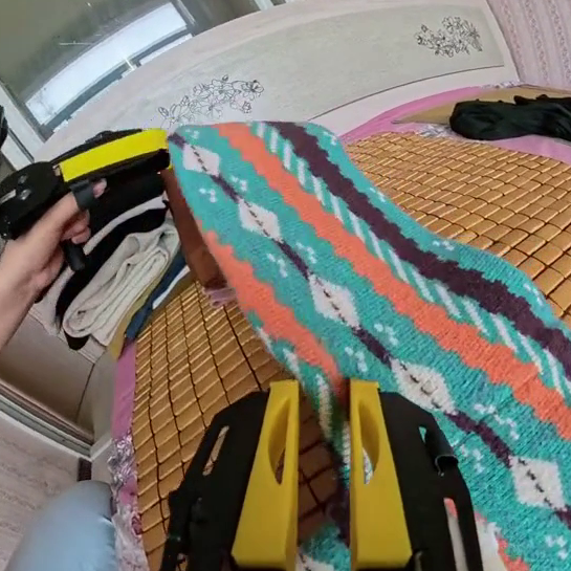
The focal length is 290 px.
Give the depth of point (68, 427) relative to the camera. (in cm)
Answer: 124.7 cm
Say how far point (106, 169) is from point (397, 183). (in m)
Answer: 0.468 m
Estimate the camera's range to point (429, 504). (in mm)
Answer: 51 mm
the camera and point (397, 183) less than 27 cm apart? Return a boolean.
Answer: false
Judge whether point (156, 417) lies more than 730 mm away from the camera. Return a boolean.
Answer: false
